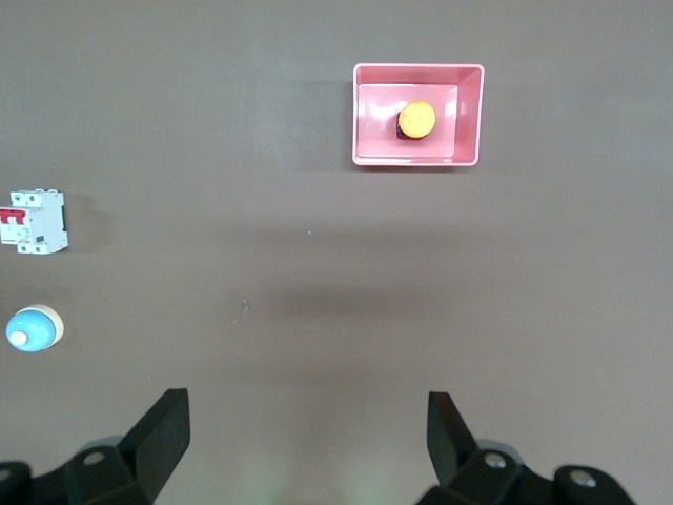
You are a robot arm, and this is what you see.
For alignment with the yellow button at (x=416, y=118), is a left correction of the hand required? no
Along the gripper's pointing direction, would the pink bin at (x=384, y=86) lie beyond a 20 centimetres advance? yes
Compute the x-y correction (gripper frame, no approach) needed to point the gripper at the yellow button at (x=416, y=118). 3.9 inches to the right, then 6.9 inches up
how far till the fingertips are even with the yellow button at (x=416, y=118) about 11.9 inches
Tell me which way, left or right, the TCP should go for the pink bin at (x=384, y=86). right
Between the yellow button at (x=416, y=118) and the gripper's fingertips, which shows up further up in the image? the yellow button at (x=416, y=118)
